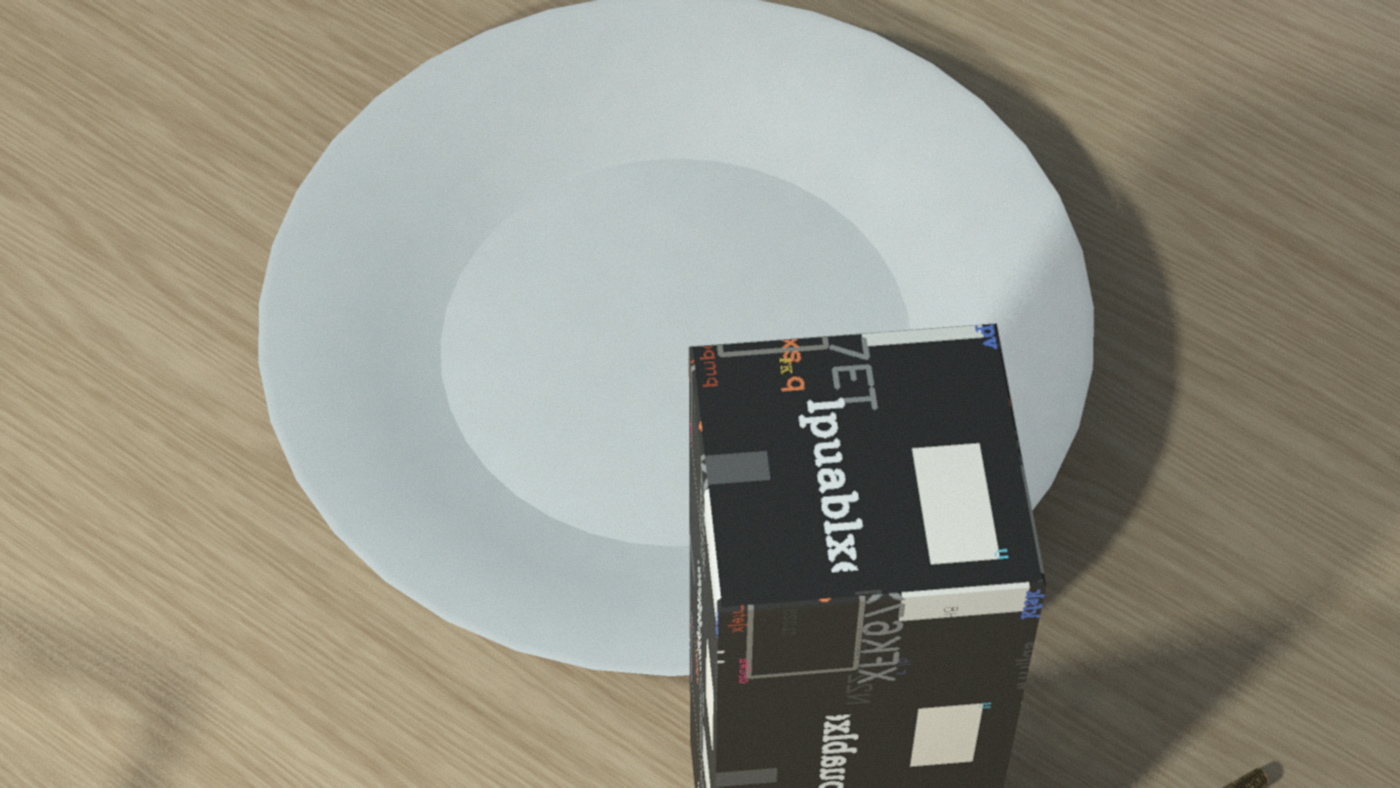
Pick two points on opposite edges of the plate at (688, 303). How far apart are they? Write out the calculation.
Actual span ~ 25.7 cm
Edge pixels: (303, 489), (1023, 143)
Apparent span = sqrt((1023 - 303)**2 + (489 - 143)**2) = 799 px
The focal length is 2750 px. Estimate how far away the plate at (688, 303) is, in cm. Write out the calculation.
Distance = focal length * actual span / apparent span = 2750 * 25.7 / 799 = 88.5 cm
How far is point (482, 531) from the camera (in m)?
0.821
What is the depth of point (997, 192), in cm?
88.1
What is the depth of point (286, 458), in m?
0.847
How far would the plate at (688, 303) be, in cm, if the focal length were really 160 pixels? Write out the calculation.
Distance = focal length * actual span / apparent span = 160 * 25.7 / 799 = 5.1 cm
